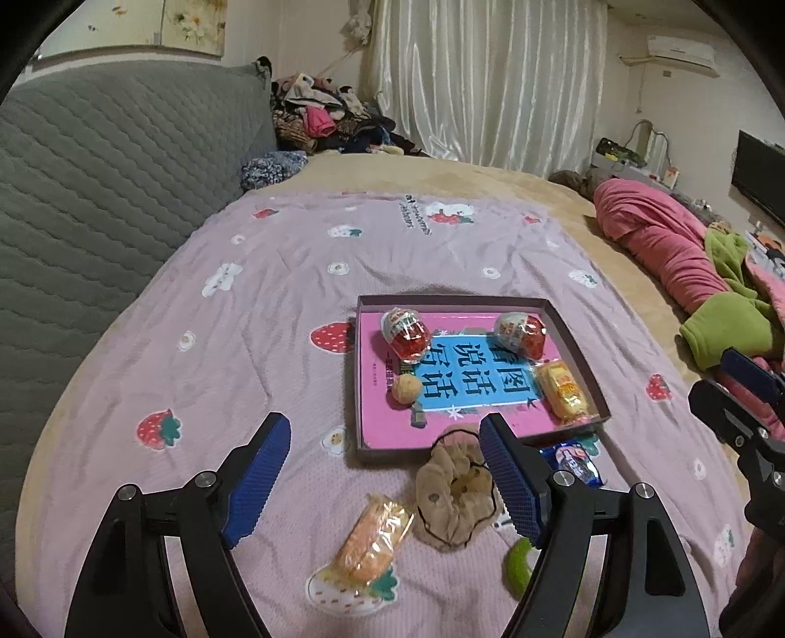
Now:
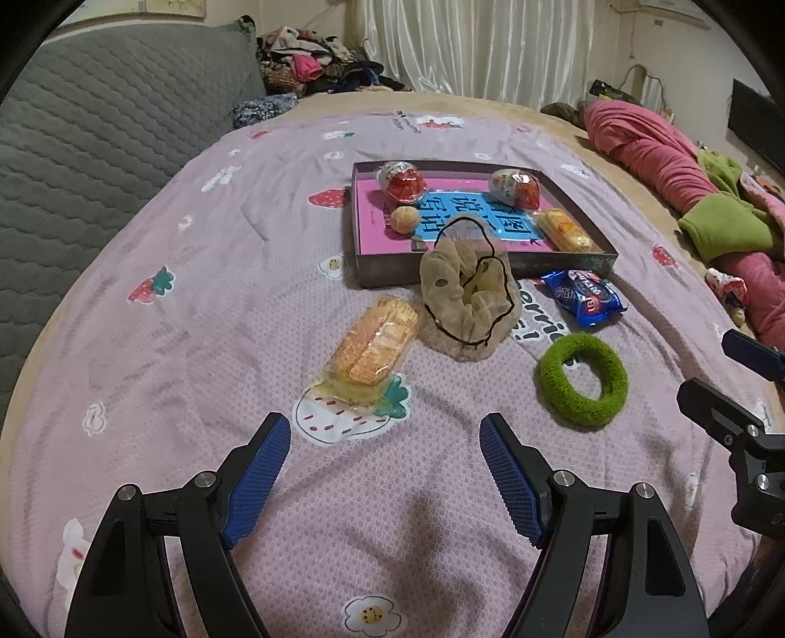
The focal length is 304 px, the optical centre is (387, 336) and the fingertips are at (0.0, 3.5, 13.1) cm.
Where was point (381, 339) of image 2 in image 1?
[378, 547]
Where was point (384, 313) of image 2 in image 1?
[381, 519]
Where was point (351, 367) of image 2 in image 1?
[353, 570]
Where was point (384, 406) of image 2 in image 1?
[378, 589]
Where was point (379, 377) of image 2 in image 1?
[375, 577]
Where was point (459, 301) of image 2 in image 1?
[448, 505]
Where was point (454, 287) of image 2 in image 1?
[444, 499]
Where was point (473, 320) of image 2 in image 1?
[458, 521]
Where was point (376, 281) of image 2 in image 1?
[376, 459]
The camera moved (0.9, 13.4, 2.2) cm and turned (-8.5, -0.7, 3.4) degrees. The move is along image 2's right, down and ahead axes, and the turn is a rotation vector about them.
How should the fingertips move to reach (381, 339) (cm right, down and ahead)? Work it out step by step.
Same point in image 1: (378, 547)
Lens distortion: too large to triangulate
Depth ≈ 20.1 cm
Right of the camera = (x - centre x) × depth / focal length = (381 - 387) × 20.1 / 304 = -0.4 cm
Down from the camera = (y - centre y) × depth / focal length = (339 - 336) × 20.1 / 304 = 0.2 cm
Offset = (right, down, depth) - fingertips = (-0.4, 0.2, 20.1) - (0.0, 3.5, 13.1) = (-0.4, -3.3, 7.0) cm
Between the fingers? no
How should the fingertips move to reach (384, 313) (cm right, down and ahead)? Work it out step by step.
Same point in image 1: (381, 519)
Lens distortion: too large to triangulate
Depth ≈ 21.6 cm
Right of the camera = (x - centre x) × depth / focal length = (384 - 387) × 21.6 / 304 = -0.2 cm
Down from the camera = (y - centre y) × depth / focal length = (313 - 336) × 21.6 / 304 = -1.6 cm
Offset = (right, down, depth) - fingertips = (-0.2, -1.6, 21.6) - (0.0, 3.5, 13.1) = (-0.2, -5.1, 8.5) cm
Between the fingers? no
